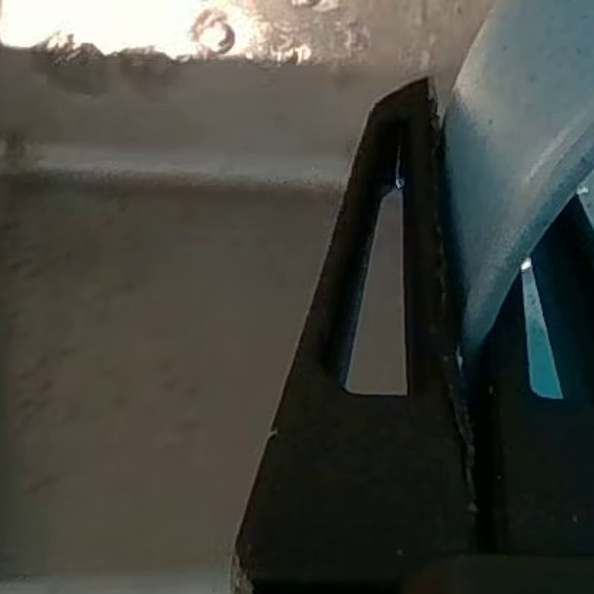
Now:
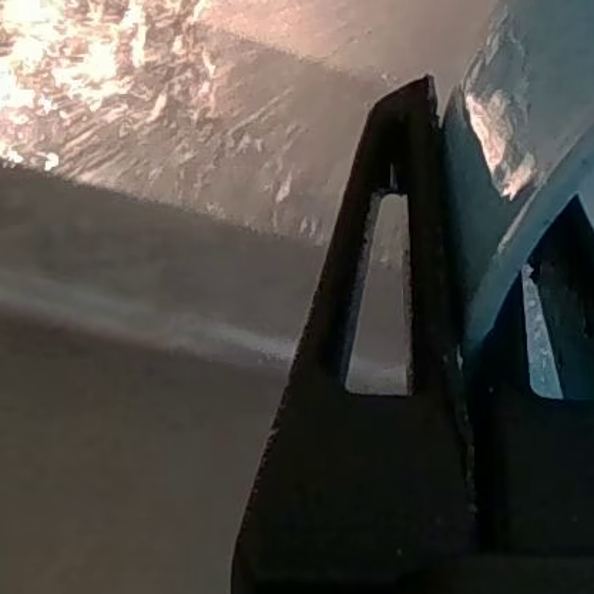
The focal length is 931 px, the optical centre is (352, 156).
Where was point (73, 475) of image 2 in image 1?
[302, 278]
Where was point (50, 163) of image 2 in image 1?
[220, 48]
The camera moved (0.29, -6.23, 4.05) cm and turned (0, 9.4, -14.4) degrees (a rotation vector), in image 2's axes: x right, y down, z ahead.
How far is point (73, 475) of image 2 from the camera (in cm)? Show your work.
Same point in image 1: (302, 278)
Lens distortion: small
With the camera's turn undone = (302, 278) rotated by (0, -9.4, 14.4) degrees = (118, 245)
Shift in y = 245 − 475 = -230 px
Pixels from centre = 245 − 156 = 89 px
Depth = (focal length × move down − pixels from centre × move ahead) ÷ shift = (931 × (-6.23) − 89 × 4.05) ÷ (-230) = (-5800.13 − 360.45) ÷ (-230) = -6160.58 ÷ (-230) = 26.8 cm
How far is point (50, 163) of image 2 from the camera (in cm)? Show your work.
Same point in image 1: (220, 48)
Lens distortion: small
With the camera's turn undone = (220, 48) rotated by (0, -9.4, 14.4) degrees = (93, -6)
Shift in y = -6 − 163 = -169 px
Pixels from centre = -6 − 156 = -162 px
Depth = (focal length × move down − pixels from centre × move ahead) ÷ shift = (931 × (-6.23) − (-162) × 4.05) ÷ (-169) = (-5800.13 − (-656.1)) ÷ (-169) = -5144.03 ÷ (-169) = 30.4 cm
